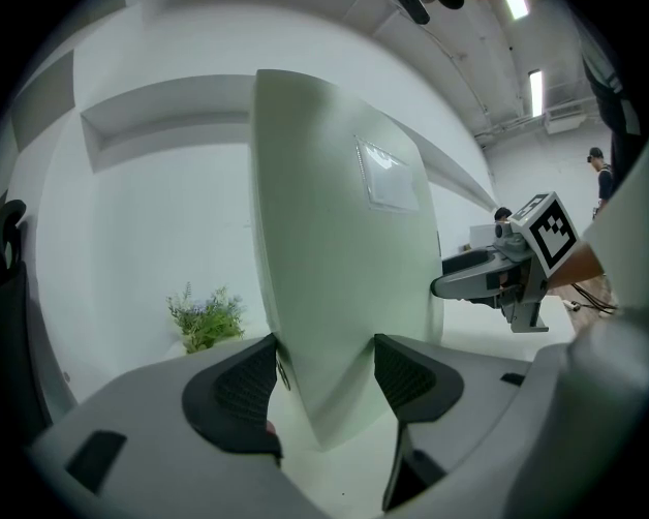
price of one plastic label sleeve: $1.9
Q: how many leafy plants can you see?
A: just one
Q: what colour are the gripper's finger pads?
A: black
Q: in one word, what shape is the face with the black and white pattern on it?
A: square
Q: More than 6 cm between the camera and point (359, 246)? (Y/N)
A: Y
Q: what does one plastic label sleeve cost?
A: $1.9
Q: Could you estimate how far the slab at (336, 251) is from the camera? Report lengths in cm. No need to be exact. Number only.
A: 9
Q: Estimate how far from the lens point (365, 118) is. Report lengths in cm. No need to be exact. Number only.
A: 11
